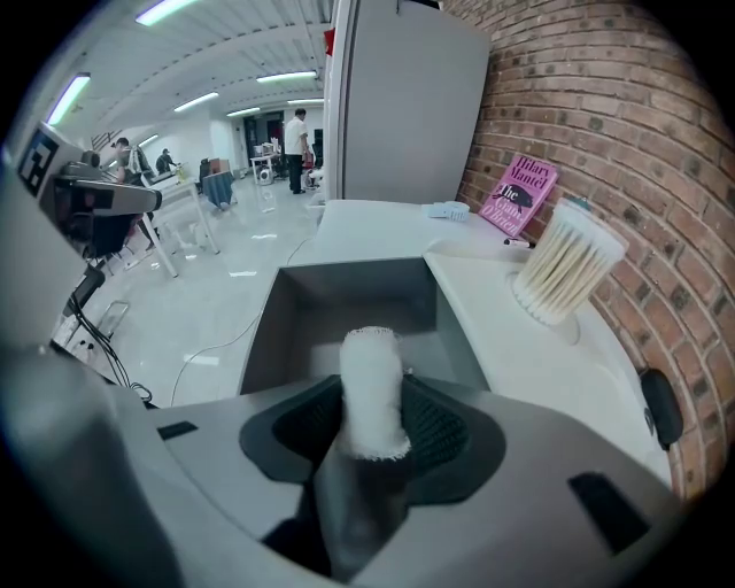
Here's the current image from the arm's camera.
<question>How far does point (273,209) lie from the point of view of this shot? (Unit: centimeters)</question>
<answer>Approx. 198 centimetres</answer>
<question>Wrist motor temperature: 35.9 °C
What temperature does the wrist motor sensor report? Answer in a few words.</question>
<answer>35.9 °C</answer>
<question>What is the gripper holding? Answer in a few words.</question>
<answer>A white fabric-like roll</answer>
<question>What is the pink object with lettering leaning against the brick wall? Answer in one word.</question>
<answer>Book</answer>
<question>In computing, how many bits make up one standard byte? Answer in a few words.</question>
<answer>Eight bits</answer>
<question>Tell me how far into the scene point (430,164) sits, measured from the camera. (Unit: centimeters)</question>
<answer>Approx. 56 centimetres</answer>
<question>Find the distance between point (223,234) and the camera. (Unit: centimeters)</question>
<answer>Approx. 148 centimetres</answer>
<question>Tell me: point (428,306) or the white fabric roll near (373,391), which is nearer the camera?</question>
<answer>The white fabric roll near (373,391)</answer>
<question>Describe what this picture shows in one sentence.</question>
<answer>A gripper holds a white fabric-like roll over an open grey bin beside a white surface with a pink book and a container of cotton swabs against a brick wall, while people stand and work in a bright room in the background.</answer>
